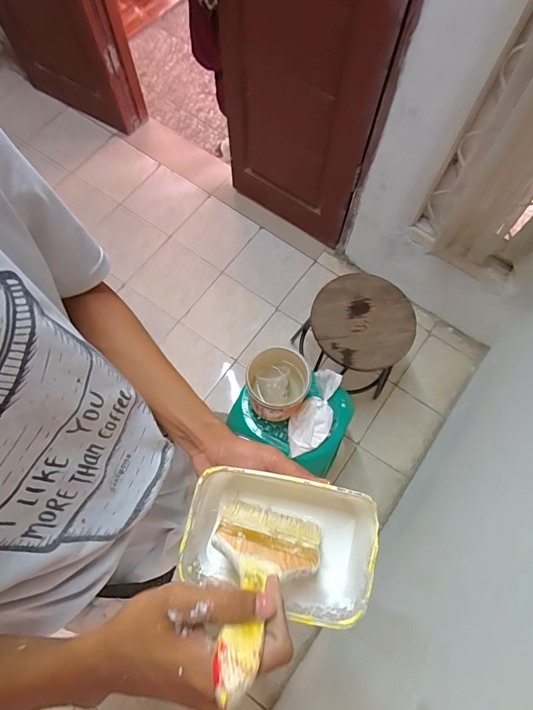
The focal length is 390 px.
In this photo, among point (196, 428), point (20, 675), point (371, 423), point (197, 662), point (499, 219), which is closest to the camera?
point (197, 662)

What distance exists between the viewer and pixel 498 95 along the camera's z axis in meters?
0.902

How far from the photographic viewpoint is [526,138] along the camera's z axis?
957 mm

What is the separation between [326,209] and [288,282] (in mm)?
332

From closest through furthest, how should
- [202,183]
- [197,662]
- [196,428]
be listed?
1. [197,662]
2. [196,428]
3. [202,183]

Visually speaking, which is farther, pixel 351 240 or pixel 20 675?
pixel 351 240

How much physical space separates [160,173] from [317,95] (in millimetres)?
999

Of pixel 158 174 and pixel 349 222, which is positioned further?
pixel 158 174

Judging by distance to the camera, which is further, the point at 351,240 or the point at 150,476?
the point at 351,240

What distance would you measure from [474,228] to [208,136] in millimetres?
1506

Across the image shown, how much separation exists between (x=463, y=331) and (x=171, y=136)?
69.09 inches

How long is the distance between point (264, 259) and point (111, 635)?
1.593 meters

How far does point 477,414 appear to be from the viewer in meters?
1.475

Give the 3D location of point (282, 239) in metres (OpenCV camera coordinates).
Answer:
(0.075, -0.522, 1.830)

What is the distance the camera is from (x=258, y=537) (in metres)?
0.334

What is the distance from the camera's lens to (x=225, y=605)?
241mm

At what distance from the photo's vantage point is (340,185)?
1.507m

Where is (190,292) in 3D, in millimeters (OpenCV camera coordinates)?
(-333, -268, 1746)

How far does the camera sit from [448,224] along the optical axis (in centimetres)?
129.3

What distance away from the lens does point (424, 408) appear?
153.4 centimetres

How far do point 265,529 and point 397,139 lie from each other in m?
1.230

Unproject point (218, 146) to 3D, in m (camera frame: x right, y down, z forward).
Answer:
(-0.242, -1.066, 2.110)

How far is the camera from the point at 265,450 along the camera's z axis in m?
0.386
